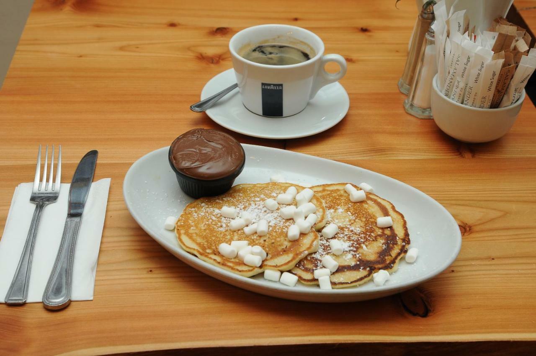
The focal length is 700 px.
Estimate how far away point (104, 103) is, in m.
0.793
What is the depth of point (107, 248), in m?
0.623
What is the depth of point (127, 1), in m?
1.001
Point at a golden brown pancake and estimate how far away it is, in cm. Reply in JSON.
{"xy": [217, 231], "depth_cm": 60.9}
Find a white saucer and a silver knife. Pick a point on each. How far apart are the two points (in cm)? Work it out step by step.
White saucer: pixel (276, 126), depth: about 74.9 cm
Silver knife: pixel (70, 236), depth: about 61.8 cm
Gap in the image plane: about 21.1 cm
Depth gap = 74.9 - 61.8 = 13.1 cm
Total distance = sqrt(gap in the image plane^2 + depth gap^2) = sqrt(21.1^2 + 13.1^2) = 24.8 cm
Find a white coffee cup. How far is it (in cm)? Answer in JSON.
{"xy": [281, 78], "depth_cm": 72.7}
